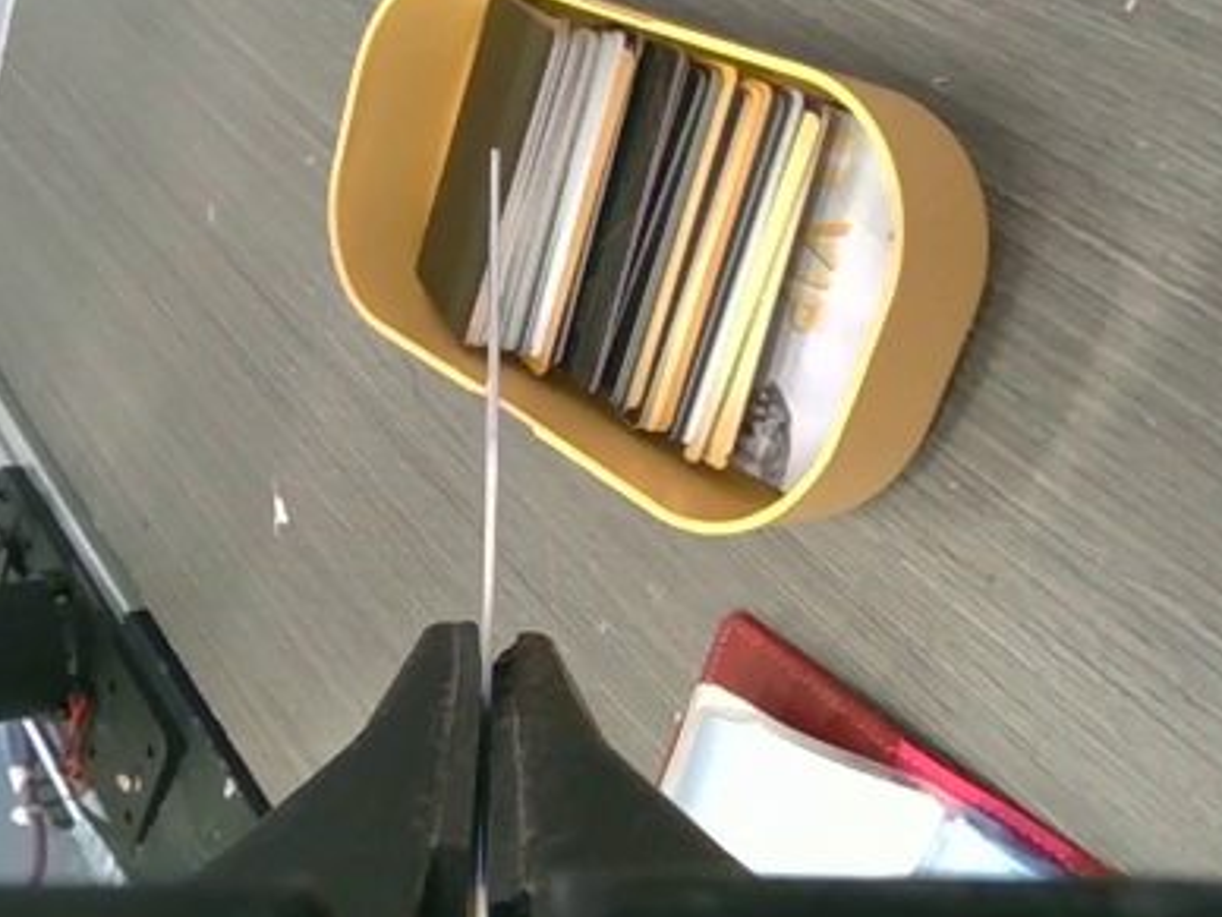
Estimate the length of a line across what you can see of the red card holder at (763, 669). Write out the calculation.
True span ≈ 9.1 cm
Edges: (717, 642), (1054, 826)
Span in pixels = sqrt((1054 - 717)^2 + (826 - 642)^2) = 384 px
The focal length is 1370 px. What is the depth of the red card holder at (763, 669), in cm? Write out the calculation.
Depth = focal length * true span / span in pixels = 1370 * 9.1 / 384 = 32.5 cm
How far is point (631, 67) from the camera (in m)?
0.332
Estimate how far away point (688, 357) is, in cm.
32.7
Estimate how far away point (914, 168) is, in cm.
26.4
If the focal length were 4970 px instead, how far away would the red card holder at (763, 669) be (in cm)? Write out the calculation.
Depth = focal length * true span / span in pixels = 4970 * 9.1 / 384 = 117.8 cm
